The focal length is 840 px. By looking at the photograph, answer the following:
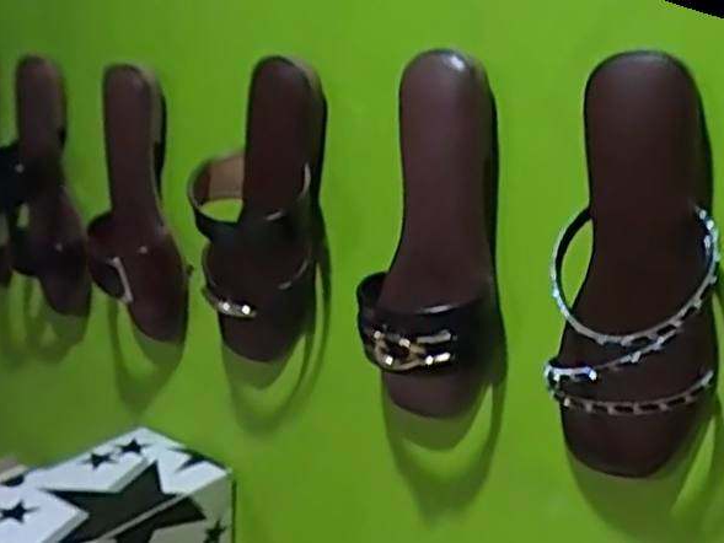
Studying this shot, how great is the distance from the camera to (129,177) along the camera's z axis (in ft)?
2.347

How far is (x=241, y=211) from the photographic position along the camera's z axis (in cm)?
64.5

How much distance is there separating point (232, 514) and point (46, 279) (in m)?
0.311

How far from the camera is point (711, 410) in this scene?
1.587 feet

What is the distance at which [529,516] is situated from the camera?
0.589 metres

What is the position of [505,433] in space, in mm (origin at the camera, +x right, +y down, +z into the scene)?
(100, 112, 580)

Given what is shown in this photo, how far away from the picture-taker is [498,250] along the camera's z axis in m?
0.548

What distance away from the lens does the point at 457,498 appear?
0.615 meters

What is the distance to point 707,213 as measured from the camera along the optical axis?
450 millimetres

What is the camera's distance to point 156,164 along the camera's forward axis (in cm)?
72.8

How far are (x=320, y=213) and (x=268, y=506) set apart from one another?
0.292m

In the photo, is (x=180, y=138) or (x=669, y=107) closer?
(x=669, y=107)

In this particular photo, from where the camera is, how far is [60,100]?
795 mm

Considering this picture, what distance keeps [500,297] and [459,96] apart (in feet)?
0.438

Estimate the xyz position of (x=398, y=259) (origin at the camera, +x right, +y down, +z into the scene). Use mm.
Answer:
(25, -8, 574)

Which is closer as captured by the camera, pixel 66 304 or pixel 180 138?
pixel 180 138

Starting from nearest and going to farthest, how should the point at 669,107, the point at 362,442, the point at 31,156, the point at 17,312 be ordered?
the point at 669,107
the point at 362,442
the point at 31,156
the point at 17,312

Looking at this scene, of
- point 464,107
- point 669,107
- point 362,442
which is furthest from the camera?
point 362,442

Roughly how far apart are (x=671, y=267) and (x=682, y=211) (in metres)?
0.032

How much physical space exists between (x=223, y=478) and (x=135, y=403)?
17.5 centimetres

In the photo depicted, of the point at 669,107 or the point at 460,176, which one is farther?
the point at 460,176

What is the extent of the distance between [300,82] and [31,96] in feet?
1.016

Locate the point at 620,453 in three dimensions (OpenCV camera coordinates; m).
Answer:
(0.159, 0.113, 0.513)
